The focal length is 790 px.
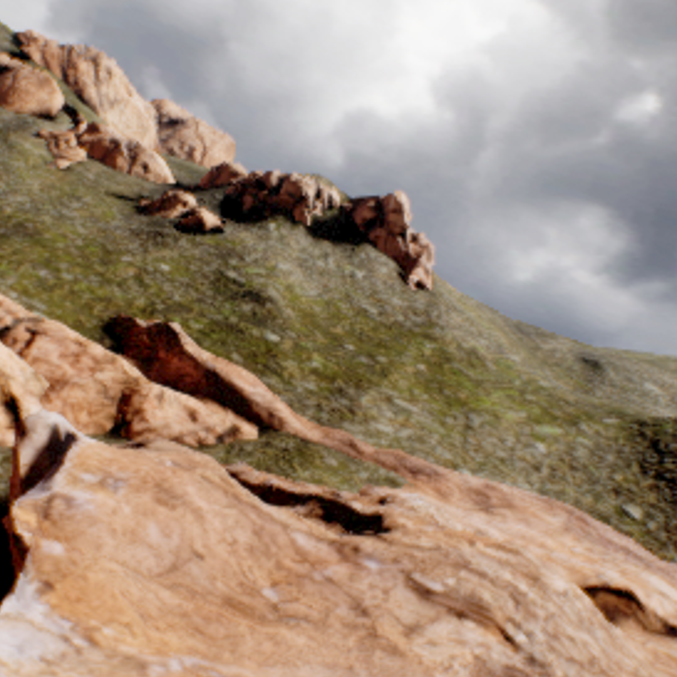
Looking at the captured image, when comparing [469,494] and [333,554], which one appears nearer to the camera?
[333,554]

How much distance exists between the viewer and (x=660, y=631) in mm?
32023

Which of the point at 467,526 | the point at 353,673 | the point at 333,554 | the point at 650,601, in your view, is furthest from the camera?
the point at 467,526

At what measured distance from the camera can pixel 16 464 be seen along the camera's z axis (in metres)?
25.9

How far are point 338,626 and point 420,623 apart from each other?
2.41 m

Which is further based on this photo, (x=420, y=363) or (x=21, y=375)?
(x=420, y=363)

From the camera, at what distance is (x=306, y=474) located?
39.3 meters

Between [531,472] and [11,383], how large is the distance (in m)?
31.1

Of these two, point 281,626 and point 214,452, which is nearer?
point 281,626

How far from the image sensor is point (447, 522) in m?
32.9

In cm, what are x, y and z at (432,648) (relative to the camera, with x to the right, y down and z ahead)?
(235, 792, 2038)

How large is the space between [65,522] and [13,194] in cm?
6200

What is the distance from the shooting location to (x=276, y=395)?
162 feet

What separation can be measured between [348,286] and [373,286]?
10.8 ft

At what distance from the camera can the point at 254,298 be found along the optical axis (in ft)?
213

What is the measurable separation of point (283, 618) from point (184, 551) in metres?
3.64

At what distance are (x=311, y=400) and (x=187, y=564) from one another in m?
28.7

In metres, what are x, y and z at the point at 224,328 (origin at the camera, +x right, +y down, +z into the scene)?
(-8.62, -0.67, 58.81)

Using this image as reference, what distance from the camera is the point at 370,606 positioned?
22.0 meters

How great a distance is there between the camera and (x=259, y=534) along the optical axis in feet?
80.0

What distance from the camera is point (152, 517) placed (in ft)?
75.5

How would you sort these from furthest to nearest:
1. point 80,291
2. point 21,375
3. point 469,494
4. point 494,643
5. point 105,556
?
point 80,291
point 469,494
point 21,375
point 494,643
point 105,556

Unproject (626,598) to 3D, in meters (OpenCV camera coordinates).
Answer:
(11.20, 10.26, 31.92)
